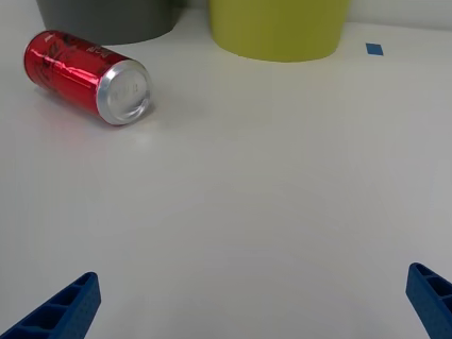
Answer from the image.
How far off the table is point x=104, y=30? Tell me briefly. It's 17 mm up.
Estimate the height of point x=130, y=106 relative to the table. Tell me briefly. It's 16 mm up.
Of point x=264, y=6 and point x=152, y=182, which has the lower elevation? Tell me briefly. It's point x=152, y=182.
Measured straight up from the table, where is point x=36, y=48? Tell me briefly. It's 45 mm up.
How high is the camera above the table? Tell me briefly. It's 178 mm up.
